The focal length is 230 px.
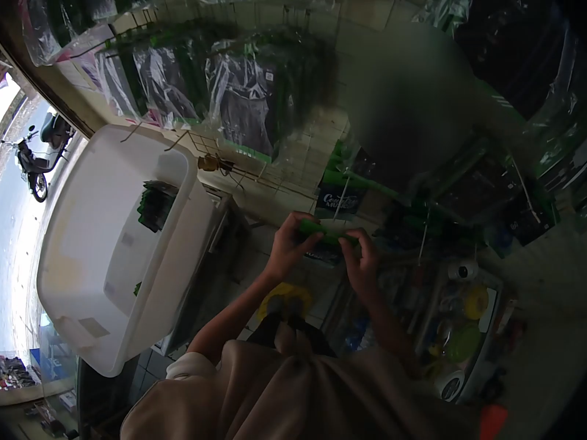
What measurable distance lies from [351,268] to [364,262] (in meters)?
0.025

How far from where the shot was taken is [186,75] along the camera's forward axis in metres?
0.250

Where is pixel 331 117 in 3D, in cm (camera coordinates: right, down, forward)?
(8.0, -20.8, 42.3)

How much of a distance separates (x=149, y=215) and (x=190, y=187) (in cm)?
44.5

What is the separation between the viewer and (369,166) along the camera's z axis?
1.019 ft

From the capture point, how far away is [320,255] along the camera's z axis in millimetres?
427

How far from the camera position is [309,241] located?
14.09 inches

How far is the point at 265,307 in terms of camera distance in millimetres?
1232

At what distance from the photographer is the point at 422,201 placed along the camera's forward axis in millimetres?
364

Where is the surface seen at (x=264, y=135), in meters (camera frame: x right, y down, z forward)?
(-0.037, -0.112, 0.283)

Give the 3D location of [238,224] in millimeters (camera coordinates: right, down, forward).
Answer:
(-297, 27, 1191)

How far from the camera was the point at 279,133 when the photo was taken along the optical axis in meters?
0.280

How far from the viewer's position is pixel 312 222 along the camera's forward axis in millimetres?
351

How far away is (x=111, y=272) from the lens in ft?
2.464

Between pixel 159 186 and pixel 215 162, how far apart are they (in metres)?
0.270
